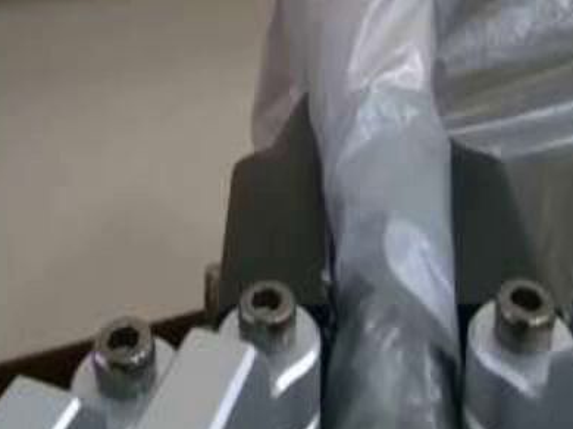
Input: How far back from the lens is the spot at pixel (275, 177)?
Output: approx. 12 cm
Input: How far back from the lens is the spot at pixel (384, 156)?
Output: approx. 11 cm
Input: How far back from the lens is the spot at pixel (360, 47)?
Output: approx. 11 cm
Input: How far back from the lens is the spot at pixel (466, 52)?
Output: approx. 14 cm
Input: How far back from the lens is the spot at pixel (97, 238)?
Output: approx. 32 cm
Input: How far back from the lens is the spot at pixel (199, 152)?
Output: approx. 32 cm
Input: If I'm looking through this camera, how far away is the spot at pixel (15, 187)?
Output: approx. 30 cm
